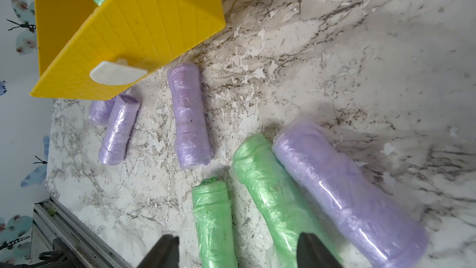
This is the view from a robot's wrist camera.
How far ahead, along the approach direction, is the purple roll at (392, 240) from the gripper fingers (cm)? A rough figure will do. approximately 2 cm
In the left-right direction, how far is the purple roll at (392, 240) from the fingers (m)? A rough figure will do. right 0.09 m
